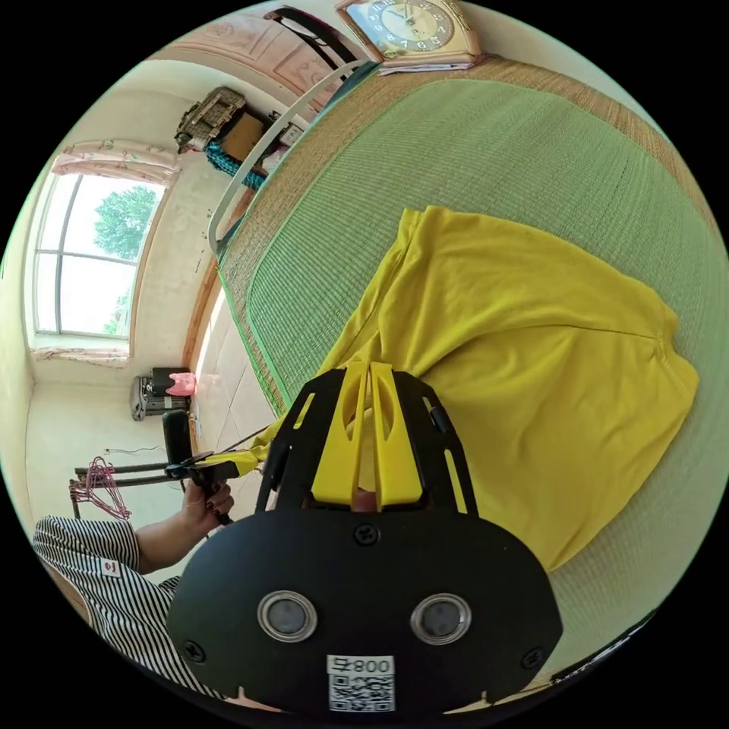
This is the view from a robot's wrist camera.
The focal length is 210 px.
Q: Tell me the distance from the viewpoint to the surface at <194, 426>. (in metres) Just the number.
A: 2.482
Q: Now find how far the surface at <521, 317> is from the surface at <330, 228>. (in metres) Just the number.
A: 0.314
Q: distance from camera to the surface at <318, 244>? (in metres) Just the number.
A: 0.318
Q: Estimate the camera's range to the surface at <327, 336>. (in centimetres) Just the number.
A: 27.9
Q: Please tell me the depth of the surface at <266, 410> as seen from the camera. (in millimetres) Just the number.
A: 1208
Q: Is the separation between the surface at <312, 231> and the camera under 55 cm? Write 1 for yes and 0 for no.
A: 1
